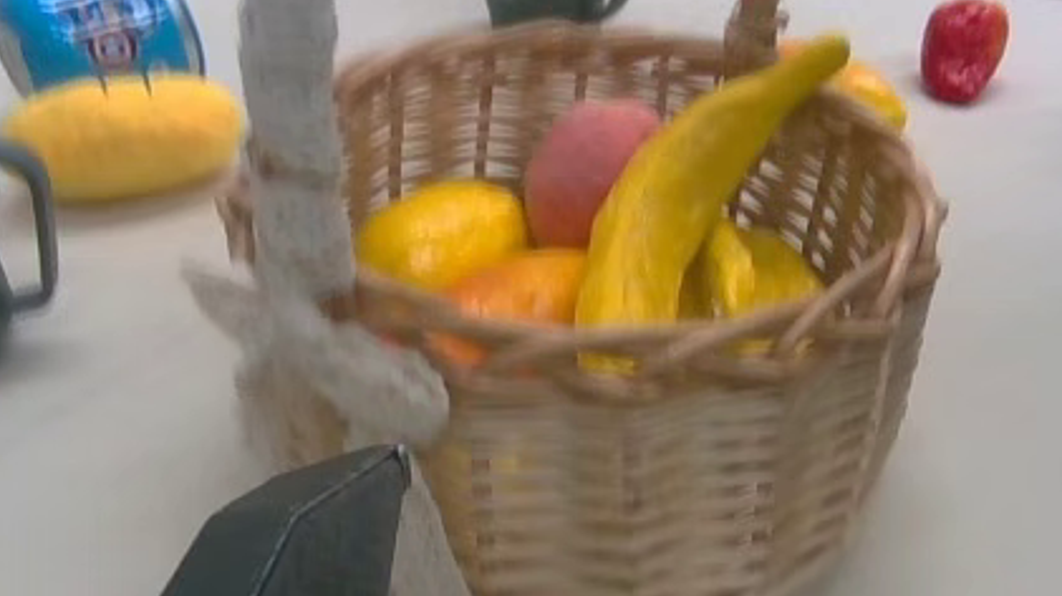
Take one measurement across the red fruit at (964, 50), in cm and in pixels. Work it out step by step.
True size ≈ 4.6 cm
Endpoints: (923, 45), (1003, 55)
Size in pixels = √((1003 − 923)² + (55 − 45)²) = 81 px
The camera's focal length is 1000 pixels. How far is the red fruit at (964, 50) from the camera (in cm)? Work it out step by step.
Distance = focal length × true size ÷ size in pixels = 1000 × 4.6 ÷ 81 = 56.8 cm
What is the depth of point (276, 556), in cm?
7.0
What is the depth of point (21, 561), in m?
0.290
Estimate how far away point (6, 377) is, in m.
0.362
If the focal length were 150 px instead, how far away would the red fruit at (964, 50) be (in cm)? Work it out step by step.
Distance = focal length × true size ÷ size in pixels = 150 × 4.6 ÷ 81 = 8.5 cm
